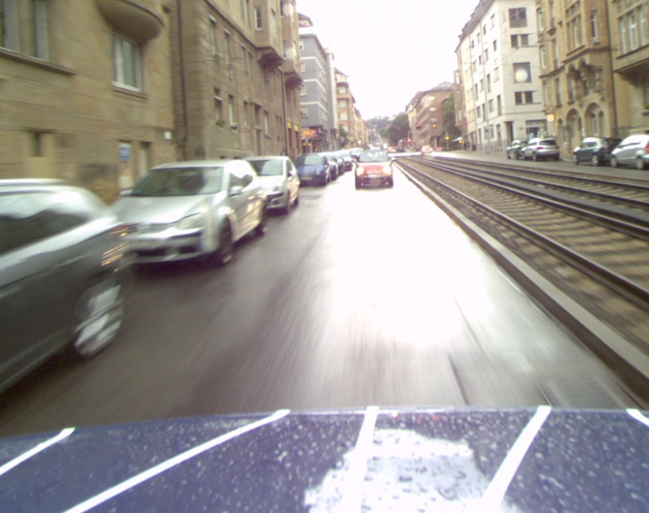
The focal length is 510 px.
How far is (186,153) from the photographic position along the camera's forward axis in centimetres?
2030

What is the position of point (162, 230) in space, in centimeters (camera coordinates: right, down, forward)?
(-201, -38, 670)

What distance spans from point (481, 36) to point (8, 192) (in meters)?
72.3

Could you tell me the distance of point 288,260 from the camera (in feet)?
26.7

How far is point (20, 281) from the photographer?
359cm

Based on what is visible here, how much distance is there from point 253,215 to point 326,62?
221ft

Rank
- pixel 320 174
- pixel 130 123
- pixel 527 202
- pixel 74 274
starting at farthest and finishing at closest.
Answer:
pixel 320 174 > pixel 130 123 > pixel 527 202 > pixel 74 274

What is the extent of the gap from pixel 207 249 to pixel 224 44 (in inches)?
735

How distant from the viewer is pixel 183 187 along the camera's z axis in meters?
8.98

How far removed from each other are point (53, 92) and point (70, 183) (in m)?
1.94

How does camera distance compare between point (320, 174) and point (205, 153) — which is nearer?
point (205, 153)

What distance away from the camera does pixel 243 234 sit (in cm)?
844

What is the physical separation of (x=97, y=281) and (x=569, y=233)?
26.1ft

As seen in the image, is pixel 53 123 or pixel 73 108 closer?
pixel 53 123

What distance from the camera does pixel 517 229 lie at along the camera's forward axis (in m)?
9.76

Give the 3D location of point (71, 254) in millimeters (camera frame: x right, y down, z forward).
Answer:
(-1916, -57, 4187)

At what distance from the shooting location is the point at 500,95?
2386 inches

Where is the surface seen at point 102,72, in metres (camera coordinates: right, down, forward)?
(-5.59, -4.67, 12.81)

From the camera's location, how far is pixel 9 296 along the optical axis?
3411mm

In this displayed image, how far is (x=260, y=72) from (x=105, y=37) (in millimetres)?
17515

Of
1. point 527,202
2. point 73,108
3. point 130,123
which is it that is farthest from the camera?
point 130,123

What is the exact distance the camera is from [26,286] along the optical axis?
364cm
